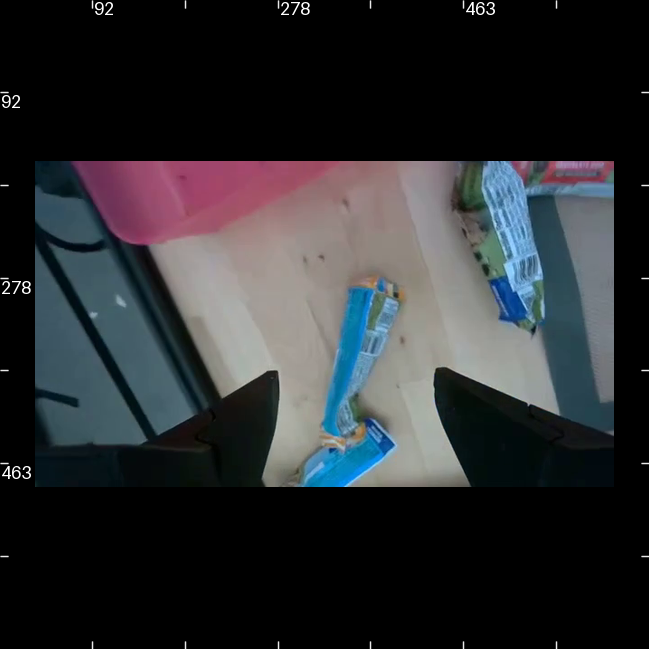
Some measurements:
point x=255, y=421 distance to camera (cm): 8.0
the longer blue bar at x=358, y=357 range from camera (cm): 21.2
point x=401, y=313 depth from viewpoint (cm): 22.3
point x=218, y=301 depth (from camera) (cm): 24.8
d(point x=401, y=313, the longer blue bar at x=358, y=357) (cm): 4.9
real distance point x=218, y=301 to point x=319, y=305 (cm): 8.8
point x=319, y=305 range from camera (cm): 23.3
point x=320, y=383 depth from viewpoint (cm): 25.1
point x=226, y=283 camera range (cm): 24.2
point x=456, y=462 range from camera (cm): 24.7
